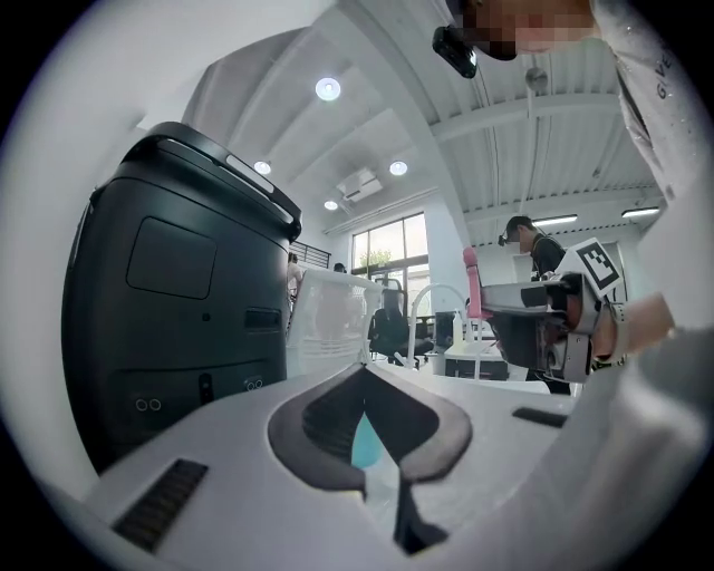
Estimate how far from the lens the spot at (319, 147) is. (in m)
3.88

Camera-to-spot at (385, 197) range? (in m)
5.07

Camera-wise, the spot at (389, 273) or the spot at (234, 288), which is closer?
spot at (234, 288)

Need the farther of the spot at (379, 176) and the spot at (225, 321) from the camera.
spot at (379, 176)

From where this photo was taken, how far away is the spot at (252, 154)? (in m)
3.91

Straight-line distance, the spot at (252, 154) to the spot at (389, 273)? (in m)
5.83

